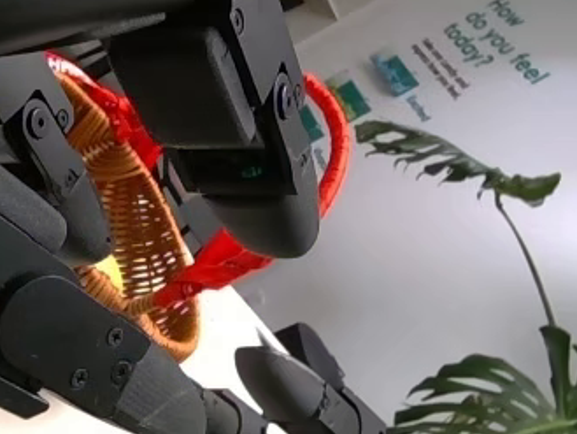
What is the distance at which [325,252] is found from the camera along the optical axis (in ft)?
10.571

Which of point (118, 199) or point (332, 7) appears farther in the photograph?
point (332, 7)

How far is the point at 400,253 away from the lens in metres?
3.058

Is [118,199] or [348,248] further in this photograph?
[348,248]

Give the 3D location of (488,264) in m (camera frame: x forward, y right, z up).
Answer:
(2.875, 0.781, -0.184)

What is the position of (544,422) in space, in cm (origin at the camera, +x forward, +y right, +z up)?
(158.2, 54.2, -43.8)

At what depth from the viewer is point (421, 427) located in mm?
1595

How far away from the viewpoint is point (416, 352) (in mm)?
2796

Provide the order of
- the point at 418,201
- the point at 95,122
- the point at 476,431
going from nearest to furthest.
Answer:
the point at 95,122, the point at 476,431, the point at 418,201

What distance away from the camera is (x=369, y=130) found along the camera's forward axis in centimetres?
228.9

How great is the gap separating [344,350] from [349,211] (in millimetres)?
683

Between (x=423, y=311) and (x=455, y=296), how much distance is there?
137 millimetres

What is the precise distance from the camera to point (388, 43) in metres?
3.801

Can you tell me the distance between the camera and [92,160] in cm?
44.3

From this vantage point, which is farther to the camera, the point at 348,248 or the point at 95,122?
the point at 348,248

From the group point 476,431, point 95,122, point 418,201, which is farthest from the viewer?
point 418,201

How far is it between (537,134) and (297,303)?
1.262m

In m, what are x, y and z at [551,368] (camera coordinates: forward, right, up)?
(1.638, 0.578, -0.333)

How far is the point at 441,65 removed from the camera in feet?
11.648

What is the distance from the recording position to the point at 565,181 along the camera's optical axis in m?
2.930

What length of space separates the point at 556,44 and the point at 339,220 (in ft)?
4.213

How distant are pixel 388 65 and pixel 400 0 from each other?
48.8 cm

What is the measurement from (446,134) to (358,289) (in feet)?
2.795
